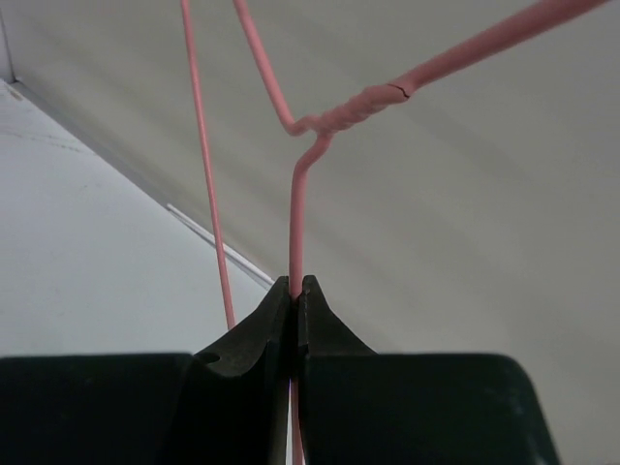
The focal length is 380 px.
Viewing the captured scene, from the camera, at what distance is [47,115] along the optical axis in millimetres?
681

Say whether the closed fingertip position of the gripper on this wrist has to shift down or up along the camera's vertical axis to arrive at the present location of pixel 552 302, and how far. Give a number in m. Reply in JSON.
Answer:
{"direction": "down", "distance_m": 0.060}

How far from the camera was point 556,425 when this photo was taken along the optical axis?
0.56 meters

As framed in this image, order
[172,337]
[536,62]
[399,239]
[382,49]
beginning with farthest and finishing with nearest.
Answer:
[172,337], [399,239], [382,49], [536,62]

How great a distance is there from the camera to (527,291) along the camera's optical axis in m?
0.45

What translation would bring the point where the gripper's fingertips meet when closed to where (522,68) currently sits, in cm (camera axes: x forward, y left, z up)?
(18.3, -19.0, 16.6)

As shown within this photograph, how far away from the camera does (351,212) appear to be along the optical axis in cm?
51.5

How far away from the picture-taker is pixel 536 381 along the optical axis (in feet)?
1.73

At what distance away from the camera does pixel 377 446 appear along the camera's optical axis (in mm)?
29

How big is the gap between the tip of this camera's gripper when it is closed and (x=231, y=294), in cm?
49.5

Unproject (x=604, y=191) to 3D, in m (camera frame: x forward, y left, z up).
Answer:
(0.354, -0.274, 0.041)

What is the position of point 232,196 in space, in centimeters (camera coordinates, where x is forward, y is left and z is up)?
(61.2, 12.8, 6.2)

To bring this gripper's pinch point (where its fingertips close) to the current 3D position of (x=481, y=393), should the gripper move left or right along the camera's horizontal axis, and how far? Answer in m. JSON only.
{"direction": "right", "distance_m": 0.019}

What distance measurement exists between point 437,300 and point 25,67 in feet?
2.67

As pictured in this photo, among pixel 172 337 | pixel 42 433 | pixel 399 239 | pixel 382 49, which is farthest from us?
pixel 172 337

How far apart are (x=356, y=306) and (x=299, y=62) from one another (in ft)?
1.23

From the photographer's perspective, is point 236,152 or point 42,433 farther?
point 236,152

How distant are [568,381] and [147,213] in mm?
675

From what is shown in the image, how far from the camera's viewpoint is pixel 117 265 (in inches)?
22.60

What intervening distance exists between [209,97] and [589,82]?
427 mm

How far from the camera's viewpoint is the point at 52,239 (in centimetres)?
55.8

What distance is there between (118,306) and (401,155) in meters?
0.44

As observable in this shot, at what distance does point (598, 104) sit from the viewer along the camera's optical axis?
0.32 meters

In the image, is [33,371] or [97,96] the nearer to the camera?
[33,371]

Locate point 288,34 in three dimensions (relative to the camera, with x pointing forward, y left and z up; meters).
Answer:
(0.417, 0.026, 0.220)

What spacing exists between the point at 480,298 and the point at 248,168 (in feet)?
1.20
